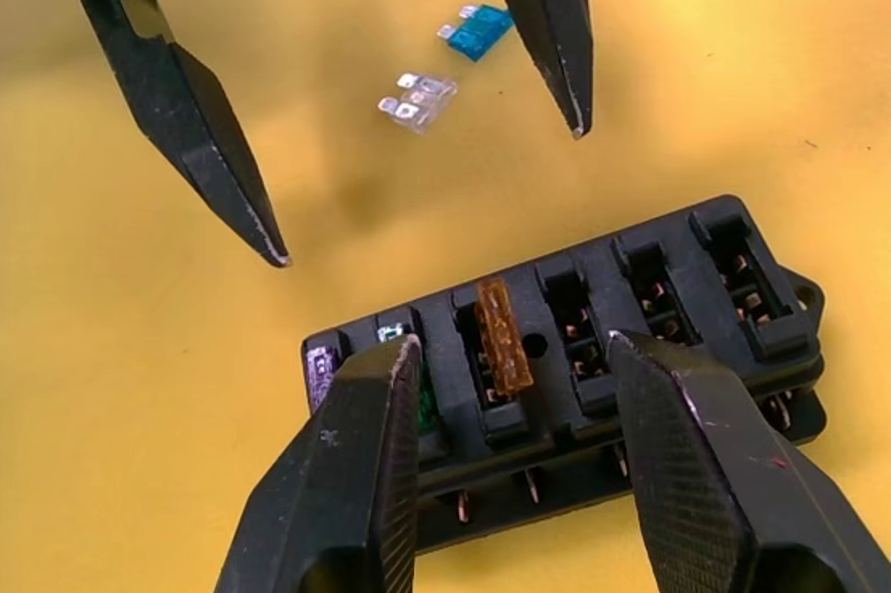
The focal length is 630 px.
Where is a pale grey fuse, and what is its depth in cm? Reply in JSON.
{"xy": [419, 97], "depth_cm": 18.6}
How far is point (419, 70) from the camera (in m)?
0.19
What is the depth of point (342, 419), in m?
0.07
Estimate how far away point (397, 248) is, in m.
0.16
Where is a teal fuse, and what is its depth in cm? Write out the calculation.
Location: (476, 28)
Endpoints: (454, 49), (496, 7)
Apparent size = sqrt((496 - 454)^2 + (49 - 7)^2) = 59 px
Actual size: about 1.9 cm
Distance from the camera = focal length * actual size / apparent size = 630 * 1.9 / 59 = 20.3 cm
